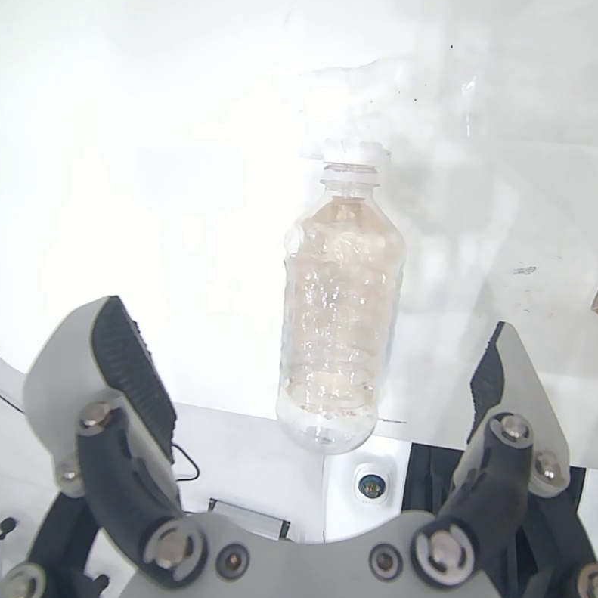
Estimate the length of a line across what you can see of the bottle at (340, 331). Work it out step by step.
Actual span ≈ 16.8 cm
Edges: (334, 455), (350, 163)
Apparent span = √((350 − 334)² + (455 − 163)²) = 292 px
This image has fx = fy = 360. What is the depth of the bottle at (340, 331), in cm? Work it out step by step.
Depth = focal length × actual span / apparent span = 360 × 16.8 / 292 = 20.7 cm
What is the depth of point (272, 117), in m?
0.21
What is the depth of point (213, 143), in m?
0.23
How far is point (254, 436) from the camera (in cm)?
112.7
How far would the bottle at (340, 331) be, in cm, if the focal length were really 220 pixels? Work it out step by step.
Depth = focal length × actual span / apparent span = 220 × 16.8 / 292 = 12.7 cm
